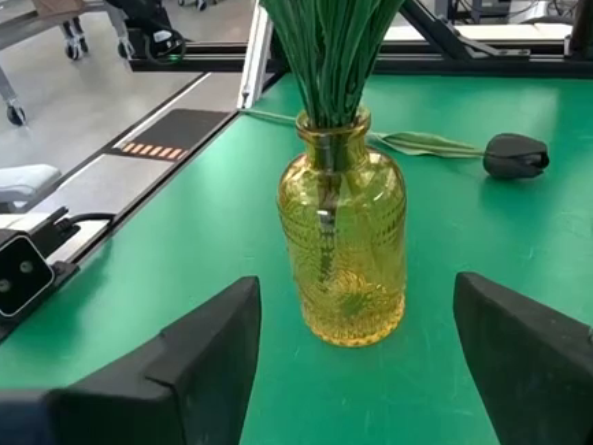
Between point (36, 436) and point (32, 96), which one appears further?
point (32, 96)

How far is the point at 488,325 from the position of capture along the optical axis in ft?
0.28

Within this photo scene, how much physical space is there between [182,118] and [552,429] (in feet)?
8.55

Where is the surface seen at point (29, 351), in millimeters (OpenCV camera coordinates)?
(-176, 85, 295)

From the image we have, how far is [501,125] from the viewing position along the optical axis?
0.41m

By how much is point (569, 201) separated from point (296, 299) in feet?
0.69

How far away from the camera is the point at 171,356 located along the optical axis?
67 millimetres

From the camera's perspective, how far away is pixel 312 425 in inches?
8.90

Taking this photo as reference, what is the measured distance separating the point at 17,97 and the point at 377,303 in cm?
362.5

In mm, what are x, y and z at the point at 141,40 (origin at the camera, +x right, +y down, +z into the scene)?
(-229, -271, 662)

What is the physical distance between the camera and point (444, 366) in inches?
9.33

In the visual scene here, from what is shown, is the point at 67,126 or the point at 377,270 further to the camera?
the point at 67,126

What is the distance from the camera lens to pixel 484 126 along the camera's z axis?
0.41 metres

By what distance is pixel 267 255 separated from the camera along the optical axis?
0.33m

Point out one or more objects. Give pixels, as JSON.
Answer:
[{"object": "yellow glass vase", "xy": [343, 252]}]

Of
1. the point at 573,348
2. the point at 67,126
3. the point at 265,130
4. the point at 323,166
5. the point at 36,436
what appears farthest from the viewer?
the point at 67,126

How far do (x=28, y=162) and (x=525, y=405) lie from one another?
110.99 inches

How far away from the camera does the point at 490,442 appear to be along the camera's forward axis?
203 millimetres
